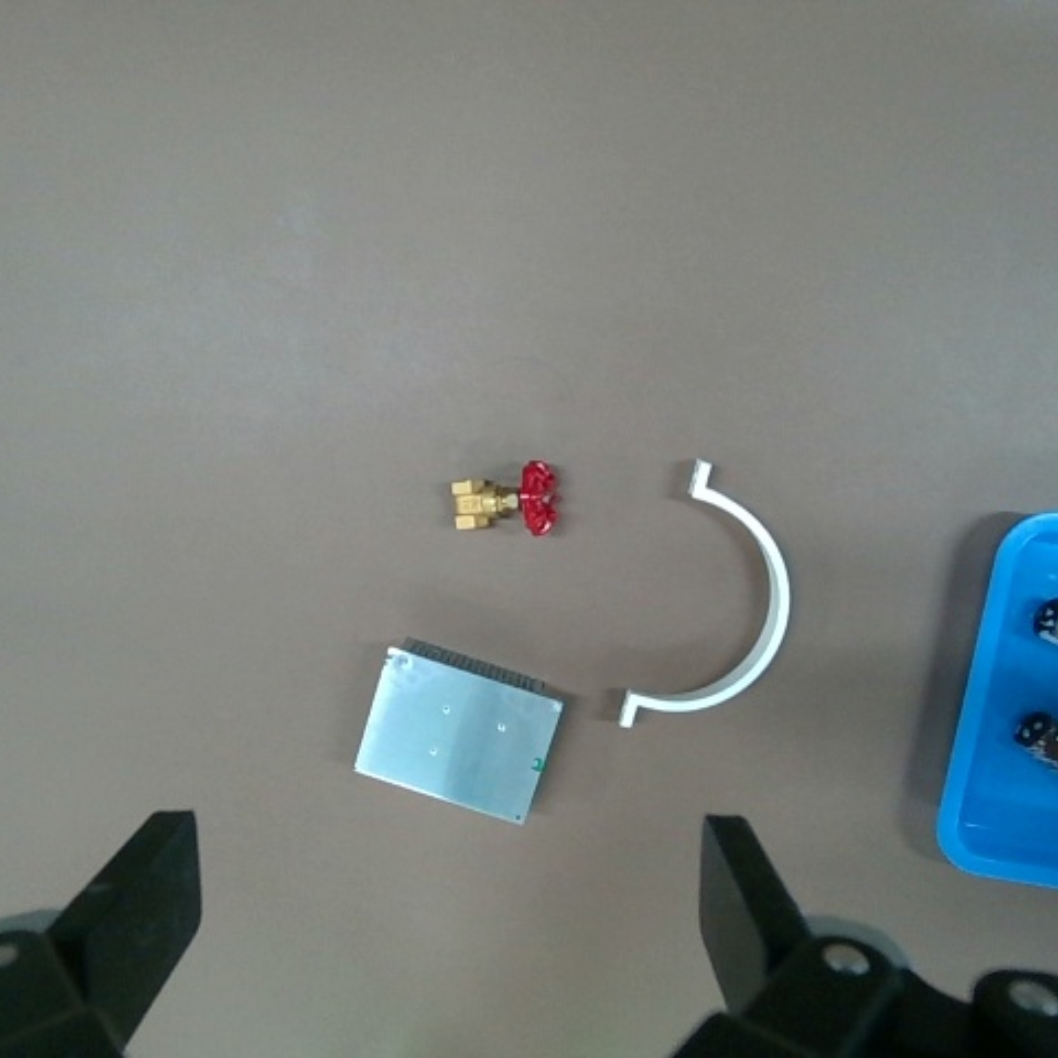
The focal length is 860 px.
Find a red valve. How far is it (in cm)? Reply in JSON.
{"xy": [536, 479], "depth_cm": 58.0}
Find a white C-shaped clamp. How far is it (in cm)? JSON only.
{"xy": [724, 688], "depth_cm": 60.5}
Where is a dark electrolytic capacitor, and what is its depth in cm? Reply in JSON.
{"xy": [1052, 743], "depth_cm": 58.8}
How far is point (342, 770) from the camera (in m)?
0.660
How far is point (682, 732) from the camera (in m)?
0.636
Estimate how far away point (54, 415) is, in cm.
64.1
